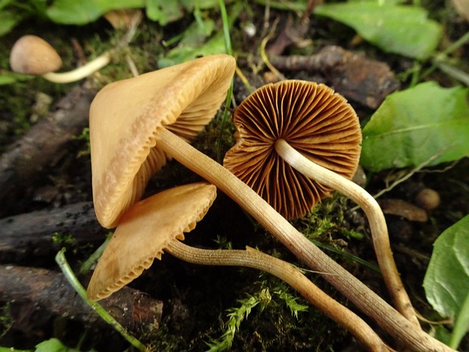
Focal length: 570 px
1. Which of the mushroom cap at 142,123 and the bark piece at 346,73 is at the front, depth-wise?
the mushroom cap
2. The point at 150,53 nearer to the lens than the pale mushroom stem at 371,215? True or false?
false
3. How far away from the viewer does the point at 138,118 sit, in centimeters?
7.3 centimeters
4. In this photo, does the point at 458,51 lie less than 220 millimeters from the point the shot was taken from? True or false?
true
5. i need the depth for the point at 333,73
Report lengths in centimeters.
10.9 centimeters
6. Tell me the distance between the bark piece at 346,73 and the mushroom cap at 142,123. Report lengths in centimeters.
5.0 centimeters
